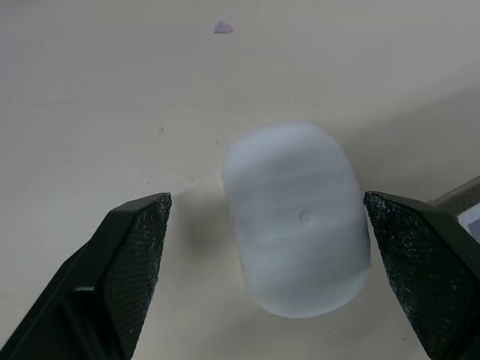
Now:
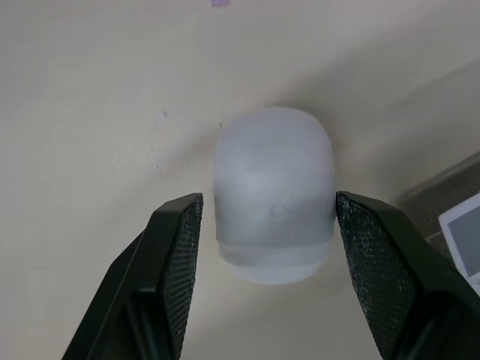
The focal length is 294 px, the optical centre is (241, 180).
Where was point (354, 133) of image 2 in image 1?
[347, 154]
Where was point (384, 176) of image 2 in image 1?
hidden
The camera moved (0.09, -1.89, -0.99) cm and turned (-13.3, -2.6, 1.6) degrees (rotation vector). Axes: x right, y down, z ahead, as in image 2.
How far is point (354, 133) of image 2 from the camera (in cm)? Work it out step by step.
Same point in image 1: (347, 154)
Lens distortion: small
Without the rotation = (347, 154) rotated by (13.3, 2.6, -1.6) degrees = (366, 78)
Disparity in y = 78 - 133 = -55 px
Pixels from centre = 78 - 180 = -102 px
Depth = (focal length × move down - pixels from centre × move ahead) / disparity = (294 × (-1.89) - (-102) × (-0.99)) / (-55) = (-555.66 - 100.98) / (-55) = -656.64 / (-55) = 11.9 cm
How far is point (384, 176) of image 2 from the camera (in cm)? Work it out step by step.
Same point in image 1: hidden, so can't triangulate
Depth by eye ≈ 12.4 cm
